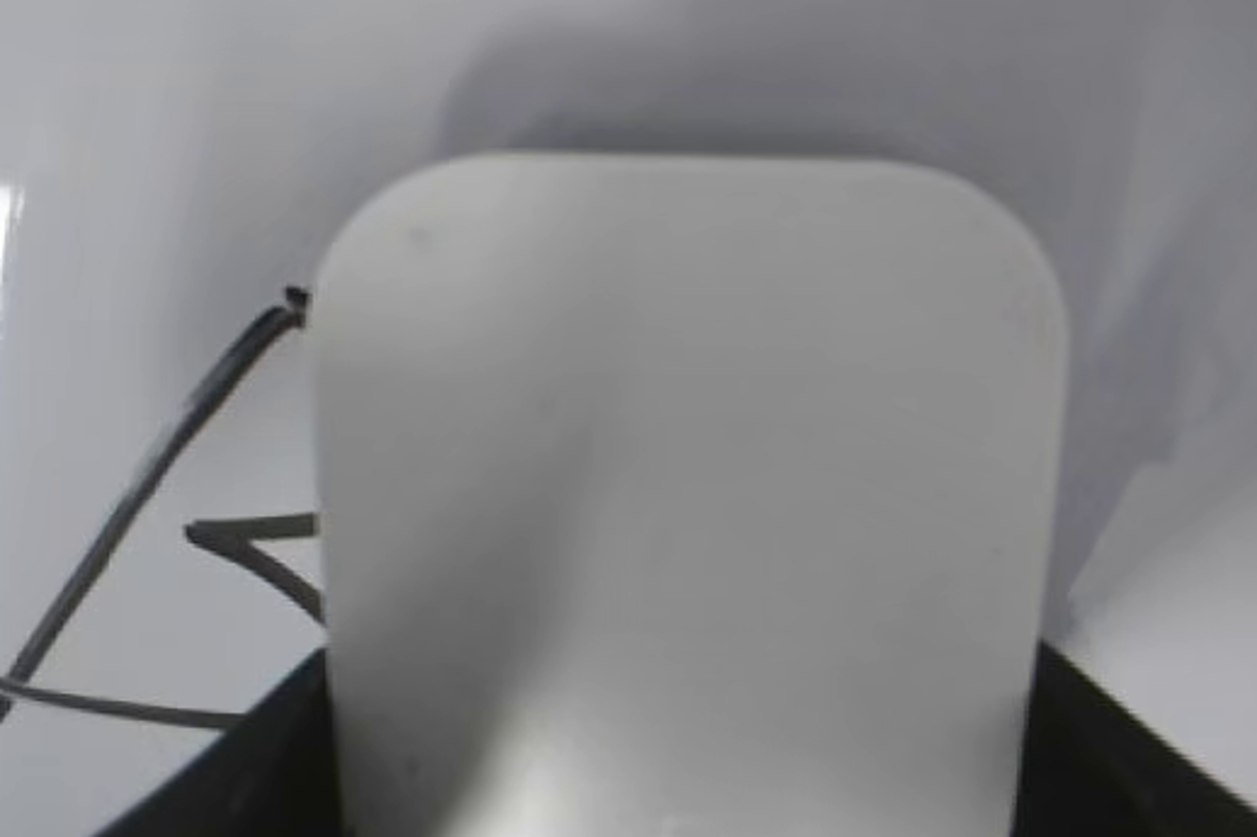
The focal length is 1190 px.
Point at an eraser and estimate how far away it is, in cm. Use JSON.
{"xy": [683, 588], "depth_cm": 9.8}
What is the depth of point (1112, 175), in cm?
12.6
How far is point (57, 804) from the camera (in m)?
0.17
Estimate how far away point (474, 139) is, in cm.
13.2
